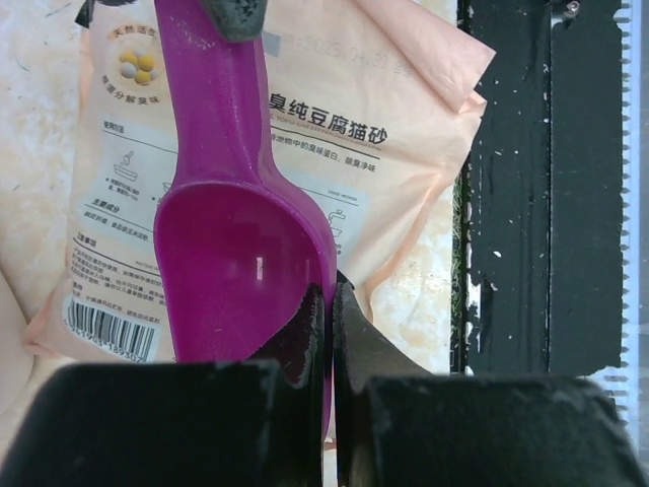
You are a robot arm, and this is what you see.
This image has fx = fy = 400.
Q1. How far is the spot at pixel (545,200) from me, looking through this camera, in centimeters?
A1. about 30.2 centimeters

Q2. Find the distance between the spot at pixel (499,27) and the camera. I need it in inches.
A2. about 12.1 inches

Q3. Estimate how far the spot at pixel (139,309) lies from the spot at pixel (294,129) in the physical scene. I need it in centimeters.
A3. about 14.9 centimeters

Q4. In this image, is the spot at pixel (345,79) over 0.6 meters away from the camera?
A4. no

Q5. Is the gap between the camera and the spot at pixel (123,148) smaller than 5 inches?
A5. no

